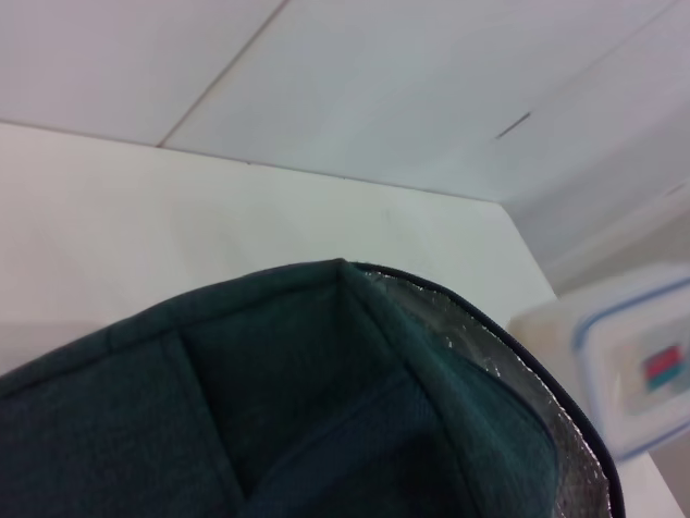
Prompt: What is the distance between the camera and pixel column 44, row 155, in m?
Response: 0.416

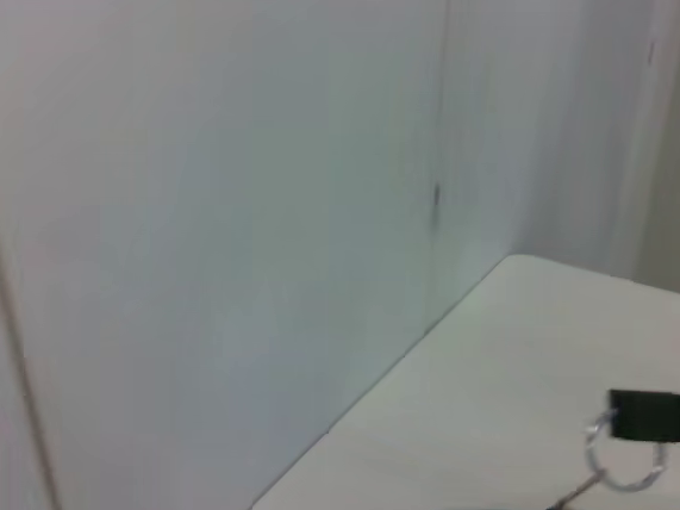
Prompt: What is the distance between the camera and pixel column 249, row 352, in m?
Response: 0.421

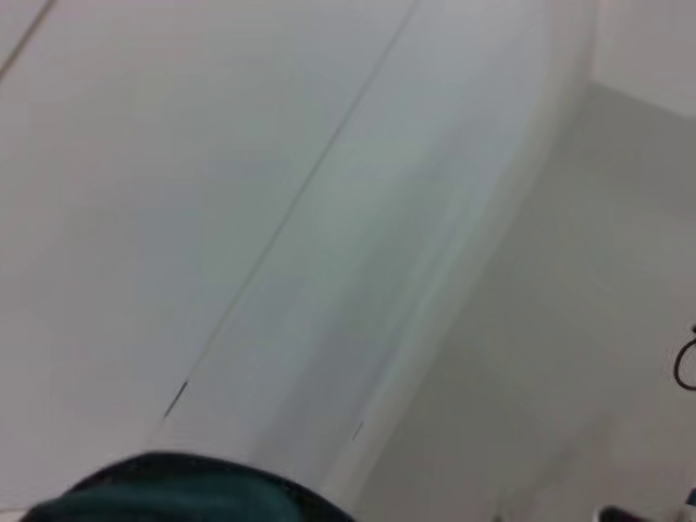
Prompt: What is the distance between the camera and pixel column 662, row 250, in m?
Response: 1.663

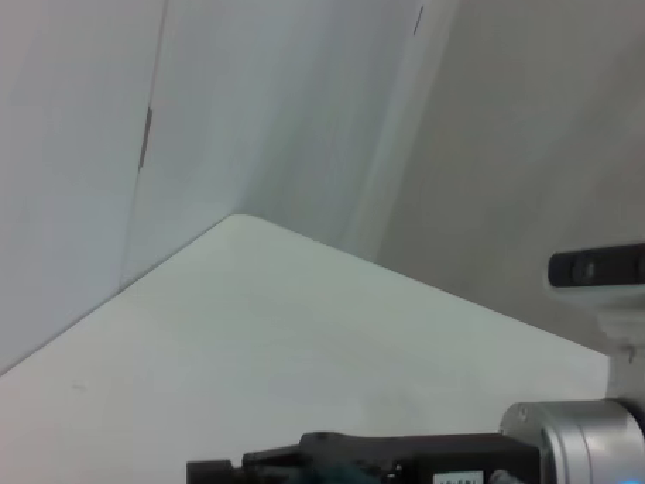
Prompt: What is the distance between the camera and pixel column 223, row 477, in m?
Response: 0.384

